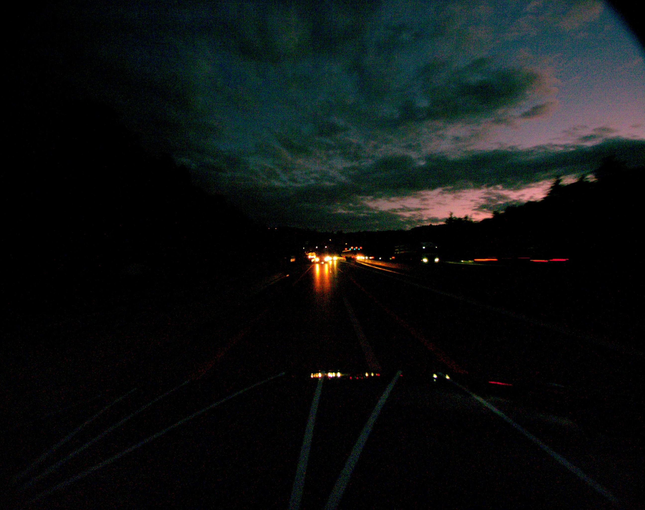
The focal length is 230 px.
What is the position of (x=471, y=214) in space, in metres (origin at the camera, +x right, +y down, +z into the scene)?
(45.55, -13.22, 69.74)

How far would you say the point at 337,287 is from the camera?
452 inches

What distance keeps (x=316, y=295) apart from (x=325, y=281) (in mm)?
4896

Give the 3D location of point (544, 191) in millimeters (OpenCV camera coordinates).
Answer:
(37885, -11301, 38846)

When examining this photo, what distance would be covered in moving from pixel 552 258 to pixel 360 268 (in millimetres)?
21681

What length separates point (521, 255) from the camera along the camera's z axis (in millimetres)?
29824

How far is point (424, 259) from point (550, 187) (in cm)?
2361

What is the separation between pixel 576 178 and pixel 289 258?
192ft

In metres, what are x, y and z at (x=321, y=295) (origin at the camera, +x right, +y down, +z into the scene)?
(-0.09, 1.57, 9.42)

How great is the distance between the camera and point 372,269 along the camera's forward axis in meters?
23.9

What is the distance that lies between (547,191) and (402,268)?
4059 cm

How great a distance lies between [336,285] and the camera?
484 inches

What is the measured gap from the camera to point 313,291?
34.6 feet

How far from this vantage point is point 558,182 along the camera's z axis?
123ft

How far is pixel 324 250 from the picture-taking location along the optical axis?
48.3 m

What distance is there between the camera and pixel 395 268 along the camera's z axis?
18.2 m

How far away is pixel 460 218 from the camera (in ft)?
256

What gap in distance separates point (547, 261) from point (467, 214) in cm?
5318
